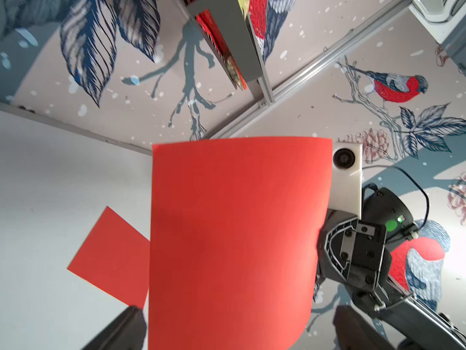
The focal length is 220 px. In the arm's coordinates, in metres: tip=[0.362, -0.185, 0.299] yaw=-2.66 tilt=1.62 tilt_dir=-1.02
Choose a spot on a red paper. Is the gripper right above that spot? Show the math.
Red paper: pixel (111, 260)
Where the gripper would land: below the image
Error right in the image ≈ 0.005 m
Error up in the image ≈ 0.249 m
Image right, in the arm's axes = (cos(yaw), sin(yaw)) = (cos(-2.66), sin(-2.66)) = (-0.886, -0.463)
Image up, in the arm's axes = (-sin(yaw), cos(yaw)) = (0.463, -0.886)
Move = error right × image right + error up × image up = 0.005 × (-0.886, -0.463) + 0.249 × (0.463, -0.886) = (0.111, -0.223) m
Goal = tip + move = (0.362, -0.185) + (0.111, -0.223) = (0.473, -0.408) m
Distance to move = √(0.111² + (-0.223)²) = 0.249 m
Lined up (within 0.02 m)? 0.249 ≥ 0.02, so no
